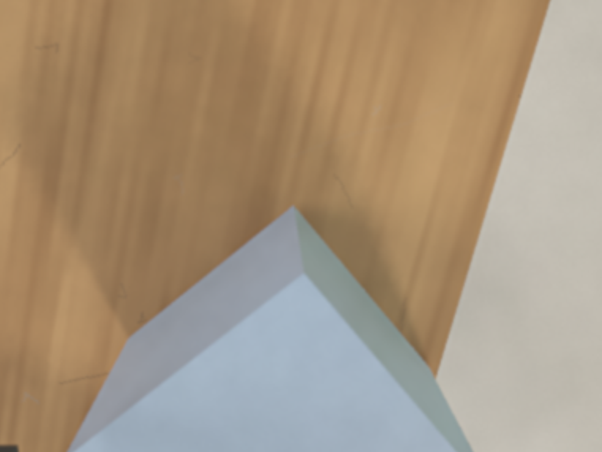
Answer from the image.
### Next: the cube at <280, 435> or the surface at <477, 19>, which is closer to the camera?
the cube at <280, 435>

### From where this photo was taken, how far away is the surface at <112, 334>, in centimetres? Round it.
~15 centimetres

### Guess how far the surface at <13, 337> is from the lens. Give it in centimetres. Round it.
~15 centimetres

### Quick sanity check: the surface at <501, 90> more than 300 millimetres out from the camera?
no

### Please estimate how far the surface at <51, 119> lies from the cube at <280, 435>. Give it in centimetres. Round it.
~8 centimetres

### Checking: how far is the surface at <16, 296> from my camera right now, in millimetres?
~149 millimetres

